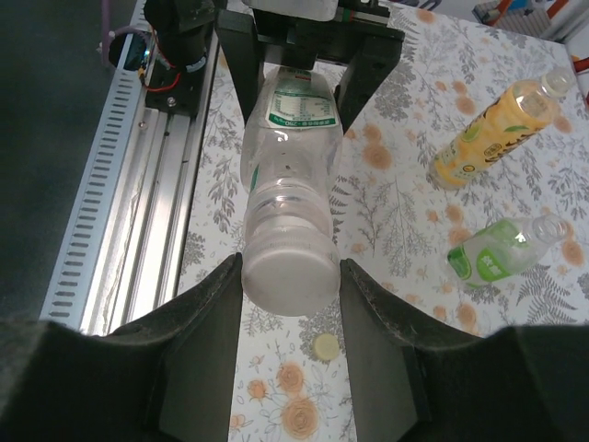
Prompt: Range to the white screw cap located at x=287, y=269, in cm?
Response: Around 13.4cm

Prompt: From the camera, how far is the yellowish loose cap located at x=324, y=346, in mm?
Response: Around 422mm

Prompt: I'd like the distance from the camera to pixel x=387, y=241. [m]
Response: Around 0.494m

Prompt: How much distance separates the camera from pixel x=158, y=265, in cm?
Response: Around 41.7cm

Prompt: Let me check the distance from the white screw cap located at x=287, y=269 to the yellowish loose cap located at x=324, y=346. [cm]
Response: Around 31.8cm

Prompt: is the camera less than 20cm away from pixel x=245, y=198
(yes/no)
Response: No

